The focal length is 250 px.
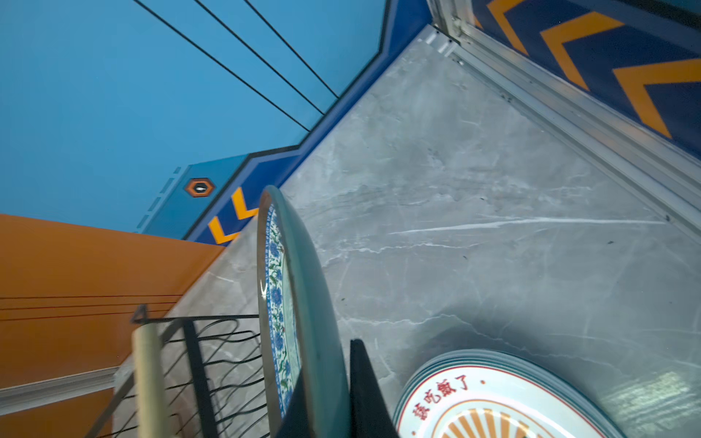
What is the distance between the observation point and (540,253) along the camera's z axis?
0.762ft

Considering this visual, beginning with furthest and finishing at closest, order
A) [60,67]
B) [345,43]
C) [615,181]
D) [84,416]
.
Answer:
[84,416], [345,43], [60,67], [615,181]

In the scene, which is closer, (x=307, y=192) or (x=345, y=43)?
(x=345, y=43)

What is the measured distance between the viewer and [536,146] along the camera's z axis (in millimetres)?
252

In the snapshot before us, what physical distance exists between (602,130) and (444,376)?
28.7 centimetres

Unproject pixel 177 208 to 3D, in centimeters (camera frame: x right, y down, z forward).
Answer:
(-29.2, -0.6, 43.6)

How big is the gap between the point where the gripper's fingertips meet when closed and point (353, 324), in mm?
247

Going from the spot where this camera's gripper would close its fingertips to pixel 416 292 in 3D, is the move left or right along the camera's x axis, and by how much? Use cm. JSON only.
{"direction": "right", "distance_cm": 8.8}

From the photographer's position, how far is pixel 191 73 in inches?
11.89

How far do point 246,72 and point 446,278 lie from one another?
0.35 m

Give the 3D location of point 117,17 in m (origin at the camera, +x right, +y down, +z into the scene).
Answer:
(-0.223, -0.181, 0.242)

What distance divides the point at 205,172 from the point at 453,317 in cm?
41.1

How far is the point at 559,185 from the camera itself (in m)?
0.23

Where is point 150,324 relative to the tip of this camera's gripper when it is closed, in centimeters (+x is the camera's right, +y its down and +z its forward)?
(-17.5, 4.6, 13.1)

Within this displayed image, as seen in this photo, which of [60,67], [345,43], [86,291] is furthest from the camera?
[86,291]

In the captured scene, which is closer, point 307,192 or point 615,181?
point 615,181

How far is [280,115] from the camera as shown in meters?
0.39

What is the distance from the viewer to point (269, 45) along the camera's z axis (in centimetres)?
31.7

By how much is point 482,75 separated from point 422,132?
0.09 meters

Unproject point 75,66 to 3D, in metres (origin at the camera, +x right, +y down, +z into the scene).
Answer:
(-0.277, -0.142, 0.255)

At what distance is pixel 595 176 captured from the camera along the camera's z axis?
22.2cm

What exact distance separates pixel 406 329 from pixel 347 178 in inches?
8.38

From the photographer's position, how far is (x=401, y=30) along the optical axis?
0.38 m

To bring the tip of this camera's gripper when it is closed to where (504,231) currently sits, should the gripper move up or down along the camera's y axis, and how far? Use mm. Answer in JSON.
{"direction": "up", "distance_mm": 32}

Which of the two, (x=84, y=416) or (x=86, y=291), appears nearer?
(x=86, y=291)

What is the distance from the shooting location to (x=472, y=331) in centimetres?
24.9

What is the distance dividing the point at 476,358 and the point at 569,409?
0.06 meters
